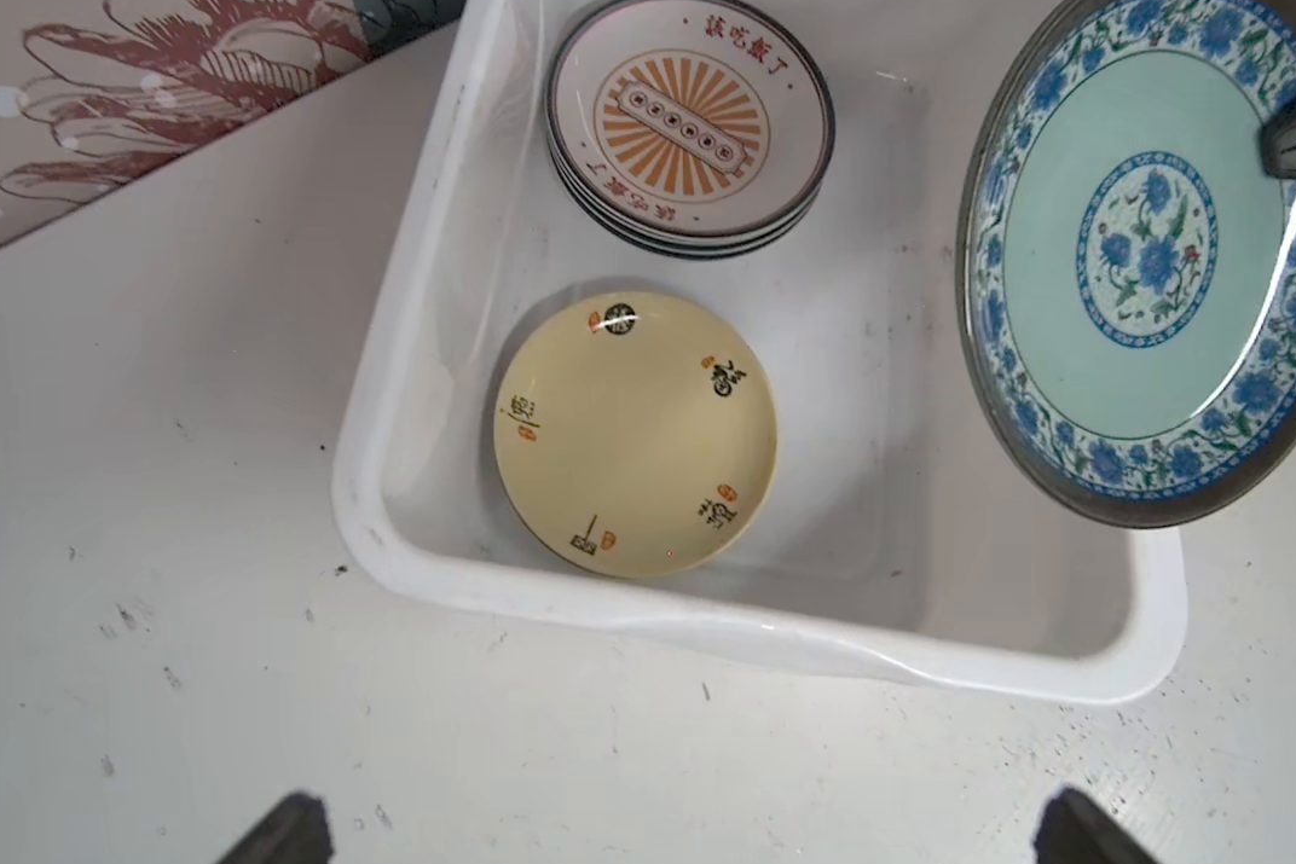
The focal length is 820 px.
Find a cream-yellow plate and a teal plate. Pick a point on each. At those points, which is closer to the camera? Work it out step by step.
Cream-yellow plate: pixel (630, 412), depth ≈ 45.2 cm
Teal plate: pixel (1162, 285), depth ≈ 25.2 cm
Depths: 25.2 < 45.2
Closer to the camera: teal plate
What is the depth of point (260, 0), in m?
0.477
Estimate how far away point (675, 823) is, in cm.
38.7
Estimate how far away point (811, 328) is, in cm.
49.7
